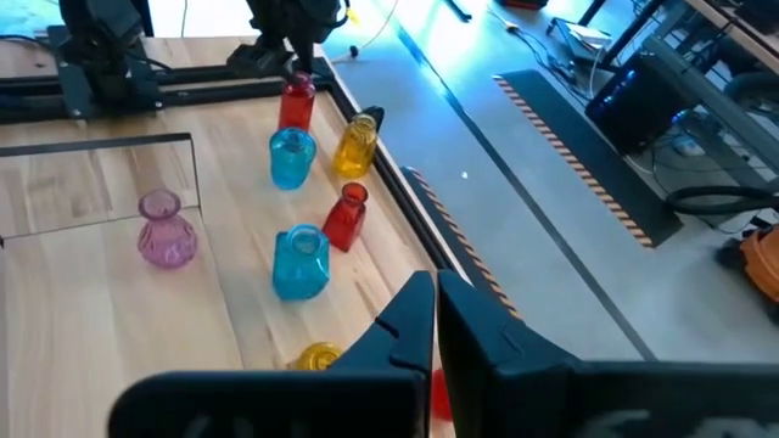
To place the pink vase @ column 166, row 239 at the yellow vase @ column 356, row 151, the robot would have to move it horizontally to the right in the image.
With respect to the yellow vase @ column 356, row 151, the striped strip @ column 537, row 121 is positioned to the right in the frame.
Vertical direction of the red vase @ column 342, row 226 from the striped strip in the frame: down
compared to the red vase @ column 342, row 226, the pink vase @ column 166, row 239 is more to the left in this shot.
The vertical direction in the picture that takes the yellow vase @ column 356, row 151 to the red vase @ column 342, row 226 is down.
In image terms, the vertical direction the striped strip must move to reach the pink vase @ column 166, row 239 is down.
